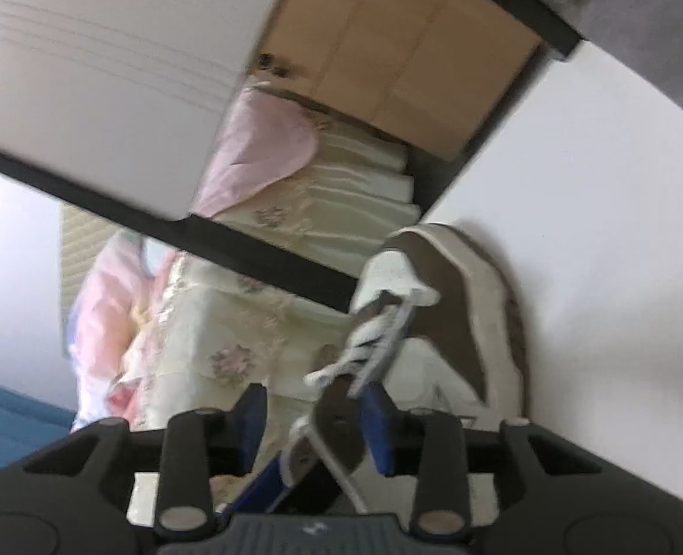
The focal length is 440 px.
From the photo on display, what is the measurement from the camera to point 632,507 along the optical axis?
2.03 inches

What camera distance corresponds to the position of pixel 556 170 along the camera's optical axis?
23.3 centimetres

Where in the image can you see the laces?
(381,340)

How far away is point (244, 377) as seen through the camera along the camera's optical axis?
1.725 feet

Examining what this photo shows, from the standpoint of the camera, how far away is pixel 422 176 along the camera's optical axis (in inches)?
43.57

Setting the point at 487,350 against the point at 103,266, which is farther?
the point at 103,266

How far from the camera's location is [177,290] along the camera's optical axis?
0.646 metres

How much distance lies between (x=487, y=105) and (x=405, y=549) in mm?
1016

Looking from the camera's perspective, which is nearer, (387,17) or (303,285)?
(303,285)

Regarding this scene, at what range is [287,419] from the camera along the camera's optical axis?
514 millimetres

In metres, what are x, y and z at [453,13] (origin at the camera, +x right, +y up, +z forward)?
(0.237, 0.537, 0.756)

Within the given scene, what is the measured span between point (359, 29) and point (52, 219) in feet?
4.845

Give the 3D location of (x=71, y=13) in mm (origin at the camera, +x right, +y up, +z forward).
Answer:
(-198, 202, 237)

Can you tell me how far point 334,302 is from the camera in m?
0.445

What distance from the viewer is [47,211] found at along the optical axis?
4.917 feet

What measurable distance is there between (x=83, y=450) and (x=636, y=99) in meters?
0.271

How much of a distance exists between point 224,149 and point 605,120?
817mm

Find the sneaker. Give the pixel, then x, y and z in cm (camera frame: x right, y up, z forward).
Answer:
(468, 311), at (6.5, -1.7, 21.7)
